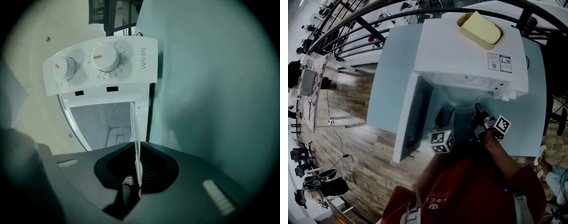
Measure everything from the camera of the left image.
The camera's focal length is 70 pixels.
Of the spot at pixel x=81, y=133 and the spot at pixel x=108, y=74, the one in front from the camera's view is the spot at pixel x=108, y=74.
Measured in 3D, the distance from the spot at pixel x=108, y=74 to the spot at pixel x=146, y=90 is 8cm.
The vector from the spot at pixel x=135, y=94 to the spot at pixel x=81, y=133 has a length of 21cm.
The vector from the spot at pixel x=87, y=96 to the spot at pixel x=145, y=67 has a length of 14cm.
